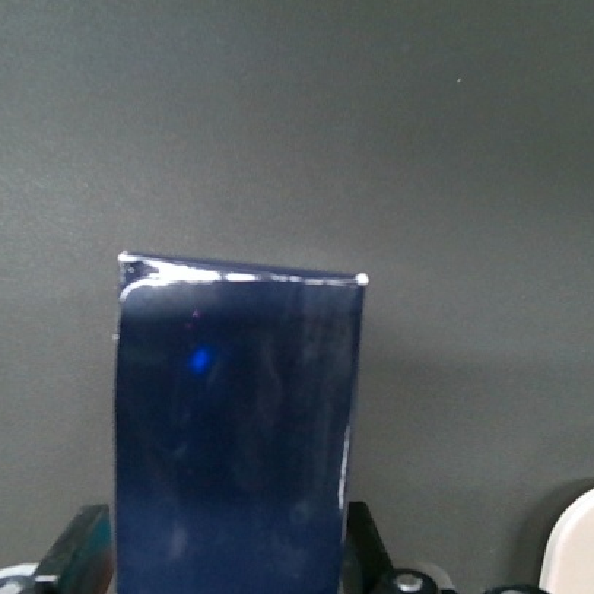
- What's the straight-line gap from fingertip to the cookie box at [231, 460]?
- About 6.7 cm from the cookie box at [231, 460].
